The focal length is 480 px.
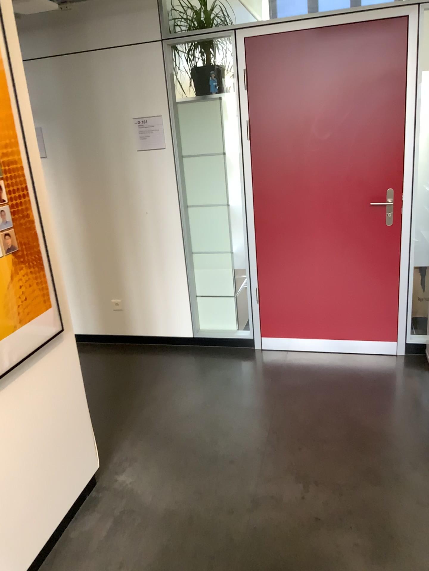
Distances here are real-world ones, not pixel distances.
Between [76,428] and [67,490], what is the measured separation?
0.25 metres

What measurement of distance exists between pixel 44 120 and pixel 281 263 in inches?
77.4

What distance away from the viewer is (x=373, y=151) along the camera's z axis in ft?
9.66

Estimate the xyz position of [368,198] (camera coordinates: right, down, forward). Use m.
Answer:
(0.99, -0.51, 3.04)

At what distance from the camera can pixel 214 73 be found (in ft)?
11.1

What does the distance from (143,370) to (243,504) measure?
147 centimetres

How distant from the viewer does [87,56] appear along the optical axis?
320 centimetres

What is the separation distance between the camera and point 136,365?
11.4 feet

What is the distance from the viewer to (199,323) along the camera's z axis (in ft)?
12.2

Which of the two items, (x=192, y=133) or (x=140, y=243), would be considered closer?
(x=192, y=133)

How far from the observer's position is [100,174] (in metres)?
3.45

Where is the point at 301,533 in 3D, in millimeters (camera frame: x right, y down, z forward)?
(357, 1032, 1938)

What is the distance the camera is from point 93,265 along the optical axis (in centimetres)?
372

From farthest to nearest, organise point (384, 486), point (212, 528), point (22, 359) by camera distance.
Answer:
point (384, 486) → point (212, 528) → point (22, 359)

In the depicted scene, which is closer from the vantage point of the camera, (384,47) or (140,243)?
(384,47)

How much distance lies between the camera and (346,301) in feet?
10.8

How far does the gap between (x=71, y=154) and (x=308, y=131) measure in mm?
1682

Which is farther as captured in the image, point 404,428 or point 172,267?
point 172,267

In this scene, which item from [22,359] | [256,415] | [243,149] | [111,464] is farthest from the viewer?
[243,149]

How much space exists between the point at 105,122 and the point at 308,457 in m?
2.50

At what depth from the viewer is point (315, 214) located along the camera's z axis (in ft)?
10.3

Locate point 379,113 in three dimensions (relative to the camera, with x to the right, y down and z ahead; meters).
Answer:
(1.00, -0.99, 2.87)

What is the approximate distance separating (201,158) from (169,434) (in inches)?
73.0
